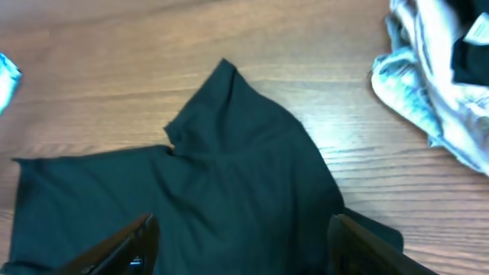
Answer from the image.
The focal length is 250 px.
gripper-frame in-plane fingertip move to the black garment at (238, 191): Left 7 millimetres / down 148 millimetres.
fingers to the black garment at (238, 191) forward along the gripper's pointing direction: 219 millimetres.
